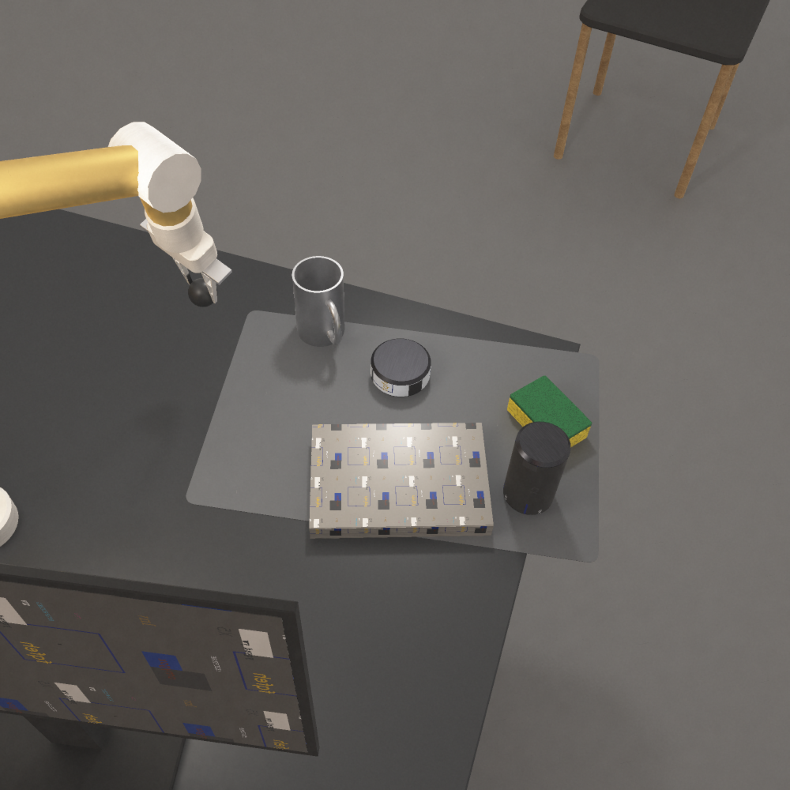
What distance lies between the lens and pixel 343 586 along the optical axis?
1.028 metres

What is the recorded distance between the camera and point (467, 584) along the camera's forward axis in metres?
1.035

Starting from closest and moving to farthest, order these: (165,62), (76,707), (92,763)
(76,707) → (92,763) → (165,62)

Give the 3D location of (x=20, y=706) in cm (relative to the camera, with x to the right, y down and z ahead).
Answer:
(-33.4, 27.8, 76.1)

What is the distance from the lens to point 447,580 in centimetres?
103.7

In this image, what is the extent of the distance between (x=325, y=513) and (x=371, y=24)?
2.464 m

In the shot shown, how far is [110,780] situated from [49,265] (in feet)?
2.602

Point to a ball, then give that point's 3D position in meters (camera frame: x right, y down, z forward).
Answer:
[200,293], at (-0.249, -0.130, 1.091)

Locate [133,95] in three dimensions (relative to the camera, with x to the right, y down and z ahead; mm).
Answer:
(-840, -965, 2743)

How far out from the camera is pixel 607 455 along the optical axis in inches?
77.29

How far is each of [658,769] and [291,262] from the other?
4.896 ft

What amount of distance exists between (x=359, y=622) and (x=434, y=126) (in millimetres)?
2033

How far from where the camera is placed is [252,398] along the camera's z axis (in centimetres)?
119.2

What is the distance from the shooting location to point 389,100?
2767 millimetres

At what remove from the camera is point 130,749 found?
0.900 meters

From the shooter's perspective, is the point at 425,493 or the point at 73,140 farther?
the point at 73,140

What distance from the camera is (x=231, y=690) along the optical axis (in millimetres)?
648

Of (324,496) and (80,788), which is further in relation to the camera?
(324,496)
